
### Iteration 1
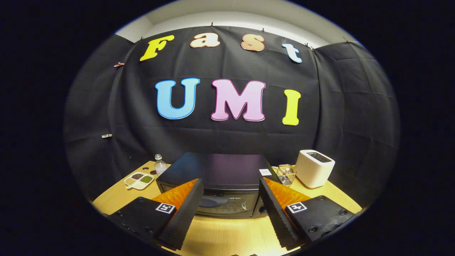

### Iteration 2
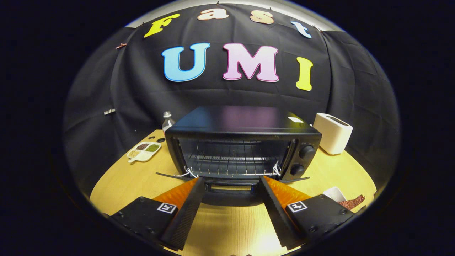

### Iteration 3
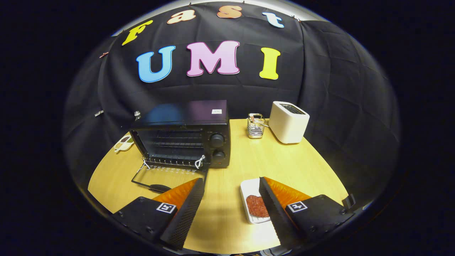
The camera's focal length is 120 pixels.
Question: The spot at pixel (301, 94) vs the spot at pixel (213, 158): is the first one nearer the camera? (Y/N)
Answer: N

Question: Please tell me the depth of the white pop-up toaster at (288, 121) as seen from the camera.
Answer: 0.430 meters.

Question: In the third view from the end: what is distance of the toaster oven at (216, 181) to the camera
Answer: Maybe 0.270 meters.

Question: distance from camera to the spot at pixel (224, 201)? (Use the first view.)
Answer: Depth: 0.216 meters.

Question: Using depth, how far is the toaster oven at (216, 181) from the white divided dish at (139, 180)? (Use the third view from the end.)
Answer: About 0.494 meters apart.

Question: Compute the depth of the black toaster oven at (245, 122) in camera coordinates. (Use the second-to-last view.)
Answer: Depth: 0.250 meters.

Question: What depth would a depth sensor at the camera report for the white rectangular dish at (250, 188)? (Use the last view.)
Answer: The depth is 0.272 meters.

